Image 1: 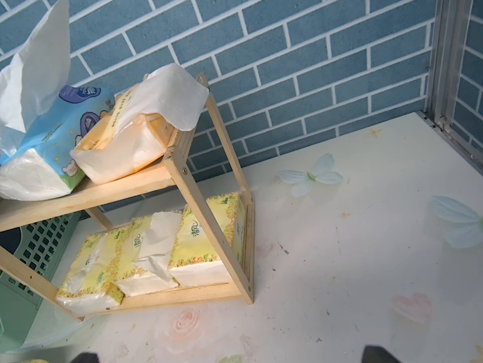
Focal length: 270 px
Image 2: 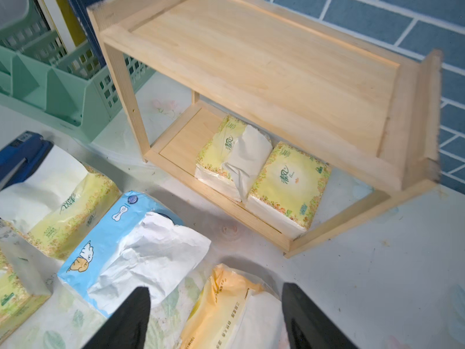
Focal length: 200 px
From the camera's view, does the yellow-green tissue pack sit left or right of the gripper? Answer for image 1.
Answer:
Left
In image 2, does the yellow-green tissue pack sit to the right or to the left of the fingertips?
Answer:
Left
